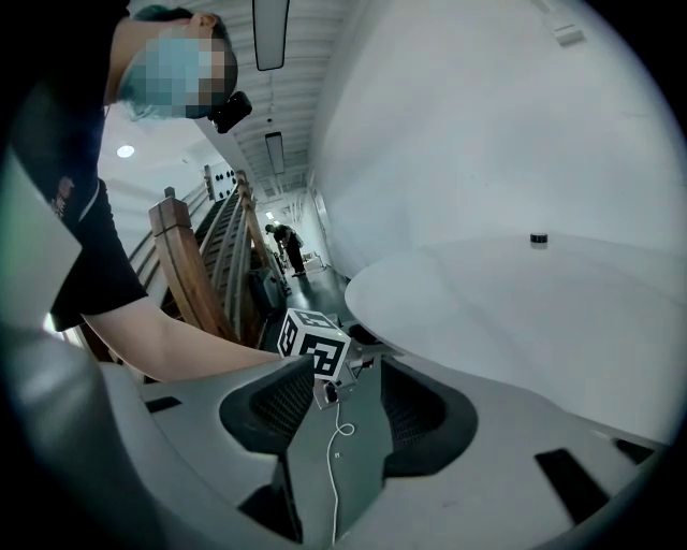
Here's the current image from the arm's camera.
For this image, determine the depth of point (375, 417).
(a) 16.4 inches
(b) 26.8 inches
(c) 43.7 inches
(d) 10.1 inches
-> (b) 26.8 inches
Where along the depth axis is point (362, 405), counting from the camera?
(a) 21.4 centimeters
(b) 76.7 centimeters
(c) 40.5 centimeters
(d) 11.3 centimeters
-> (b) 76.7 centimeters
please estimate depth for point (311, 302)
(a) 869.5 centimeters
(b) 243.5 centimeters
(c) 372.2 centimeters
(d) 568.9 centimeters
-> (b) 243.5 centimeters
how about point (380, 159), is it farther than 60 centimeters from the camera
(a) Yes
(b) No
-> (a) Yes
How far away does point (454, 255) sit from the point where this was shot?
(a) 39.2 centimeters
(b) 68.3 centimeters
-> (a) 39.2 centimeters
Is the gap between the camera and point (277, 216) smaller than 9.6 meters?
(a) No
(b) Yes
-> (b) Yes
